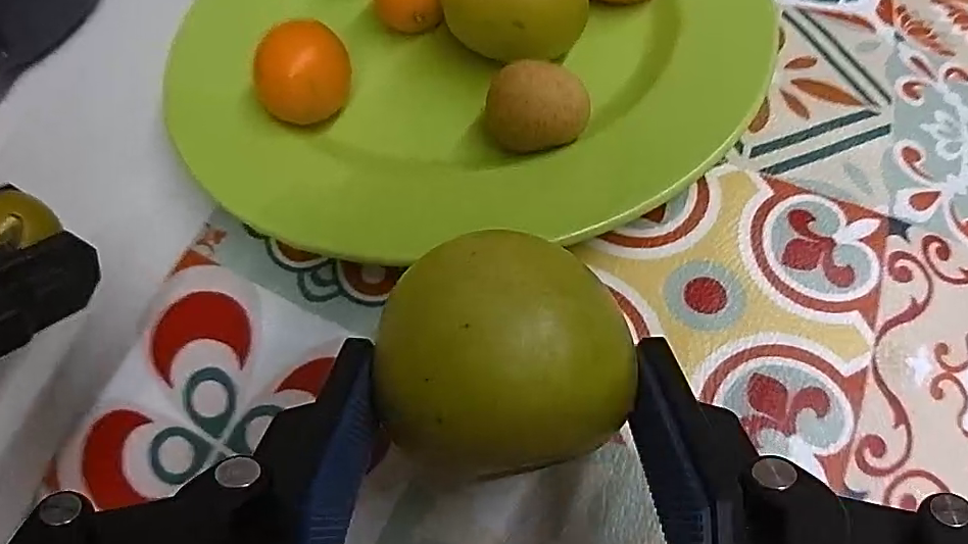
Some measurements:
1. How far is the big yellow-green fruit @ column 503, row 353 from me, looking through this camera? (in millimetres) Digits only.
93
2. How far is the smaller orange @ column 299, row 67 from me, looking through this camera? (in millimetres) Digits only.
179
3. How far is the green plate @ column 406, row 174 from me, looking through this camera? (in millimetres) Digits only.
176
